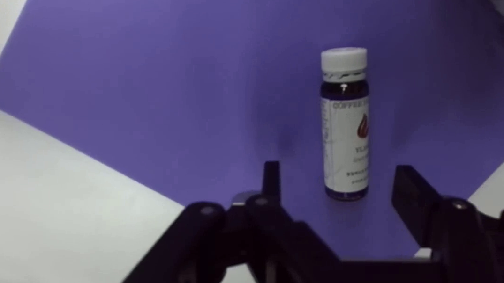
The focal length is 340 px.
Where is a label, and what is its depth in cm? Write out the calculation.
Pixel: (343, 161)
Edges: (323, 145), (368, 144)
Size in pixels = sqrt((368 - 323)**2 + (145 - 144)**2) = 45 px
Real size ~ 2.3 cm
Depth = focal length * real size / size in pixels = 340 * 2.3 / 45 = 17.4 cm
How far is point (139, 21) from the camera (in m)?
0.163
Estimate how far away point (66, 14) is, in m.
0.158
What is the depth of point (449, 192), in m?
0.218
